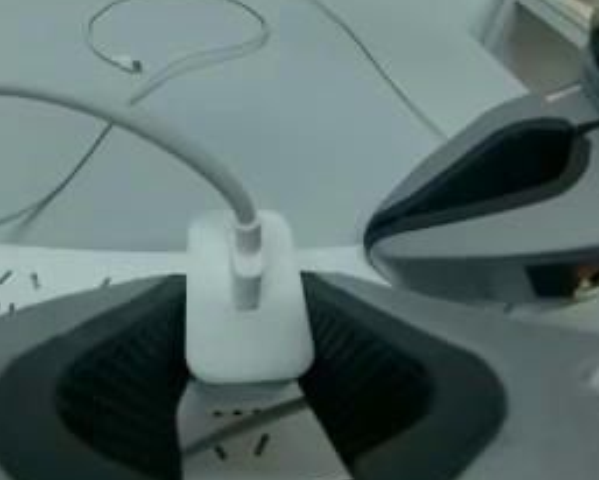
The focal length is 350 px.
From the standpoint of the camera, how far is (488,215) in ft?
0.388

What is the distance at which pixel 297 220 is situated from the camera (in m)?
0.201

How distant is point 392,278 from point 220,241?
8.1 centimetres

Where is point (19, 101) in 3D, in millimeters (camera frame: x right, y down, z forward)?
(-207, -88, 196)

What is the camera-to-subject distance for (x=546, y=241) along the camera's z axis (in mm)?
101

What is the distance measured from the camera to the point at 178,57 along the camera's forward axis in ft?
0.864

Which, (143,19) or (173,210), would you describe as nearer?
(173,210)

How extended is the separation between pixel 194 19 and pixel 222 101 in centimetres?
14.9

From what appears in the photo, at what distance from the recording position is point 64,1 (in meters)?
0.283

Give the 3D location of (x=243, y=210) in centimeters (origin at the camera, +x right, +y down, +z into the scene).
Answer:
(-1.3, -0.7, 8.6)

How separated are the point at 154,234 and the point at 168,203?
21 millimetres

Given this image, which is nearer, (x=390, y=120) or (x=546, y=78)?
(x=390, y=120)

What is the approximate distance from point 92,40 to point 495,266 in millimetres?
346

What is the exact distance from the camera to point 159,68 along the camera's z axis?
250 millimetres

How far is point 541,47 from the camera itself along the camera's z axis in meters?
1.038

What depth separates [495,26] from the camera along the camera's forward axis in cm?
99.0

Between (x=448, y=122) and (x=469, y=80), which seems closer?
(x=448, y=122)

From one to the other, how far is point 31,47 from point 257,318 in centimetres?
32.3

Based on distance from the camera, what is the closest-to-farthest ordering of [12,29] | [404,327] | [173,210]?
[404,327], [173,210], [12,29]

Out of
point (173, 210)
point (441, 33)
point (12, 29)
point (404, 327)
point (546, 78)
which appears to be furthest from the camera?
point (546, 78)

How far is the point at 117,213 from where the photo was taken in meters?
0.175

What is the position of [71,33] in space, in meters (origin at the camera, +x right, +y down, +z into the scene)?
(-0.222, -0.187, 0.252)

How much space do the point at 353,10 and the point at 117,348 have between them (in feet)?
1.516
